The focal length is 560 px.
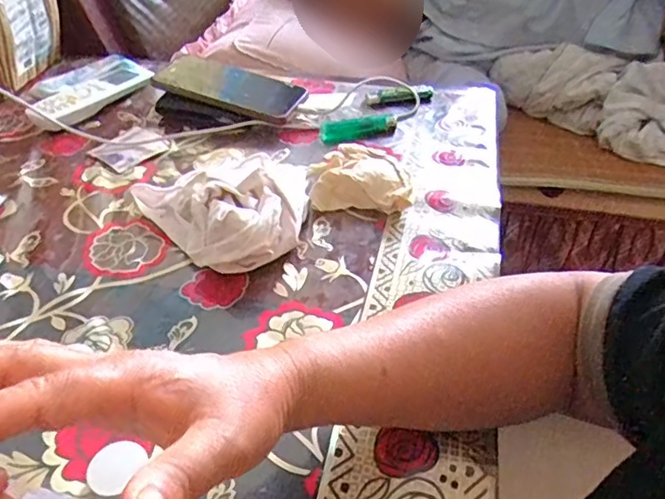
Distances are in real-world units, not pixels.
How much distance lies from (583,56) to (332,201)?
2.180ft

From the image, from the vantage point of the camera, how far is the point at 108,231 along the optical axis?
0.495 m

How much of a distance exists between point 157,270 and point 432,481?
0.895 feet

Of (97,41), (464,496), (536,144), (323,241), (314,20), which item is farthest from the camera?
(314,20)

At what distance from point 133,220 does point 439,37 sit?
723mm

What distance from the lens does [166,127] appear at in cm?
65.1

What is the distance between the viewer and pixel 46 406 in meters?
0.200

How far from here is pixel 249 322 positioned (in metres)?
0.418

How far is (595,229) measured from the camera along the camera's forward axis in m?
0.866

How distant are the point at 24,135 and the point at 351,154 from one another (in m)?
0.369

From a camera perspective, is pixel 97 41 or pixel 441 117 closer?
pixel 441 117

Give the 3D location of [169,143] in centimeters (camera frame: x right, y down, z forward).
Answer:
(-17.7, -11.6, 60.6)

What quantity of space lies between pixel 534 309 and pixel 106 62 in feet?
2.085

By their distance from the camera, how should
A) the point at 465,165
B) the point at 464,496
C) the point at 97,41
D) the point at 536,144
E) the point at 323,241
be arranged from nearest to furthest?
the point at 464,496 < the point at 323,241 < the point at 465,165 < the point at 97,41 < the point at 536,144

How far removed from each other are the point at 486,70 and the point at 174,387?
94.3cm

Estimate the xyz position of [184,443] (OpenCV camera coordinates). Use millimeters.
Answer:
(-54, 71, 205)

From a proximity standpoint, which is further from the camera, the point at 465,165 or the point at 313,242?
the point at 465,165

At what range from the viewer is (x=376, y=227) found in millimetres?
499

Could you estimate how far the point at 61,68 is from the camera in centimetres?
76.5

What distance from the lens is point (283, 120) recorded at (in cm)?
60.3

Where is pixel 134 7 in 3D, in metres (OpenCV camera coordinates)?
(-0.293, -0.359, 0.827)

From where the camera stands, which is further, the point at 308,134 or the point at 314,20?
the point at 314,20

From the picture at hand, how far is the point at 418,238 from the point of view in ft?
1.602
